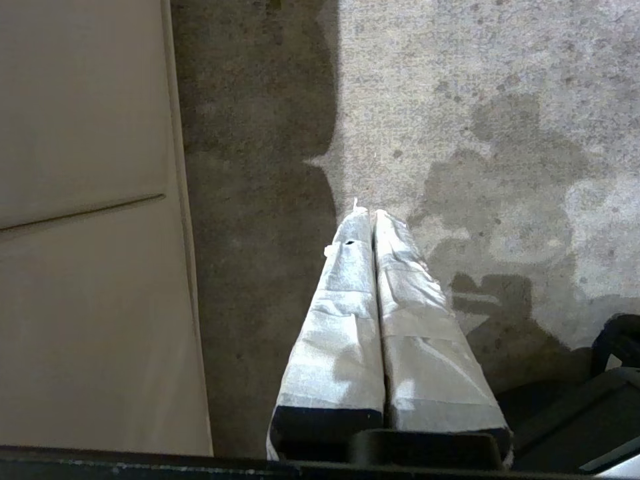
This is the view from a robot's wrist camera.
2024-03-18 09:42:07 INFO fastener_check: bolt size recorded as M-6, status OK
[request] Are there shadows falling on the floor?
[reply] Yes, there are dark shadows on the floor.
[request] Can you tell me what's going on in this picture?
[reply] Two gripper fingers wrapped in pale, silvery material point out over a stained, mottled grey floor, with a smooth beige surface on the left and shadows across the ground.
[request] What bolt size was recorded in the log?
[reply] M-6
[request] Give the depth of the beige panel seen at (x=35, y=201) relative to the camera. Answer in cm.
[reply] 17.8 cm
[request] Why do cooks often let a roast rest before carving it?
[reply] Resting helps the meat hold on to more of its juices when it is cut.
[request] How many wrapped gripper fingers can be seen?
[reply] There are two wrapped gripper fingers.
